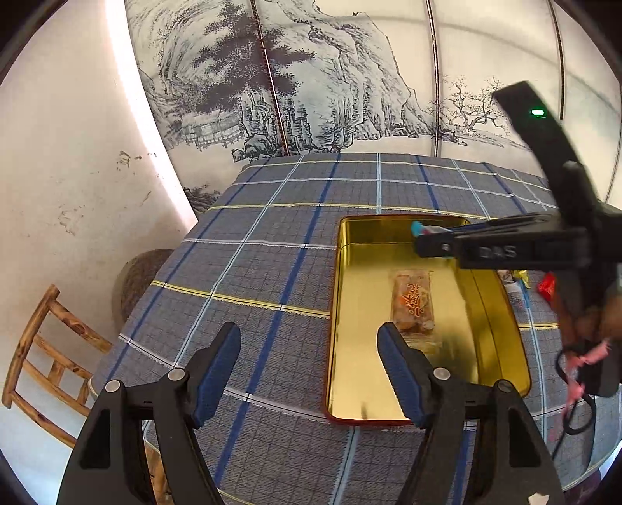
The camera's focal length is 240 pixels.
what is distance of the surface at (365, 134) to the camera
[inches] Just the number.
25.7
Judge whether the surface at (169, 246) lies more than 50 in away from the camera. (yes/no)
No.
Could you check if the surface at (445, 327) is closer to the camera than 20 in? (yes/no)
Yes.
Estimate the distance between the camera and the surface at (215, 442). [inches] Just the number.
6.6
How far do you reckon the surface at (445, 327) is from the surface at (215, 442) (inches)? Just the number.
10.2
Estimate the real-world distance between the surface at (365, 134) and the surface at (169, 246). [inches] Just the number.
35.6
